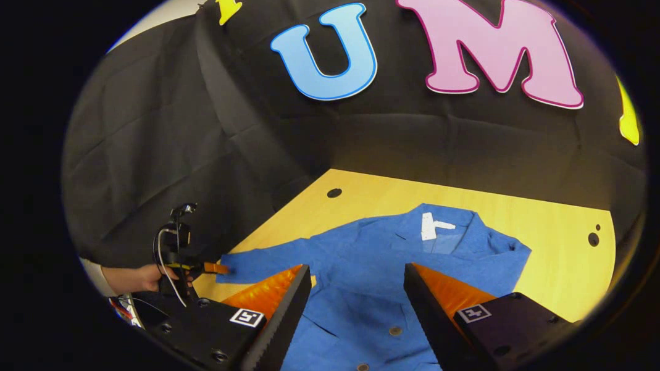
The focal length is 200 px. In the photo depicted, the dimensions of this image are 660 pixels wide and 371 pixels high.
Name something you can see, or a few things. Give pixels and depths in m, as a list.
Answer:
- blue buttoned shirt [386,271]: 0.363 m

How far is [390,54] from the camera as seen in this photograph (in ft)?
1.09

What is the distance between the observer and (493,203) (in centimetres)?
39.4

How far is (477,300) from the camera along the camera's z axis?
6.5 cm

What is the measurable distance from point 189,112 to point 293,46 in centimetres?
59.0

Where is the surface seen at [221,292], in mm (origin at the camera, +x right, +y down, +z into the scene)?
(-320, 340, 425)

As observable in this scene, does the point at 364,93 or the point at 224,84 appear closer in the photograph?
the point at 364,93

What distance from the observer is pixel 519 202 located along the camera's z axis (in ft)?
1.15

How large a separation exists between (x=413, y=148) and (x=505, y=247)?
38.0 cm

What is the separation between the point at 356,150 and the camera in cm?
65.8

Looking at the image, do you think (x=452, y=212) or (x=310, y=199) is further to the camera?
(x=310, y=199)

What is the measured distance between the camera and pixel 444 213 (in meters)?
0.43

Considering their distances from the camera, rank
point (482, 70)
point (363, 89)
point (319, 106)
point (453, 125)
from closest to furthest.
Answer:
point (482, 70), point (453, 125), point (363, 89), point (319, 106)

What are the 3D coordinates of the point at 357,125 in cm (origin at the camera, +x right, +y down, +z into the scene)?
(7.8, -20.5, 56.3)

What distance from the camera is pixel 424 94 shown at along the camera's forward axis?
36.5 centimetres

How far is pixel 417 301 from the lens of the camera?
0.10 metres

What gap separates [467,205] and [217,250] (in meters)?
1.13

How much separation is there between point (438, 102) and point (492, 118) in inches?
5.19
